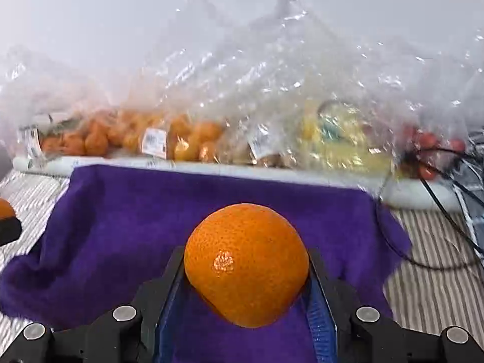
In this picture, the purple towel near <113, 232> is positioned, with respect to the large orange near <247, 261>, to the left.
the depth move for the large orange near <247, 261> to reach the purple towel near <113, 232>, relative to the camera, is farther
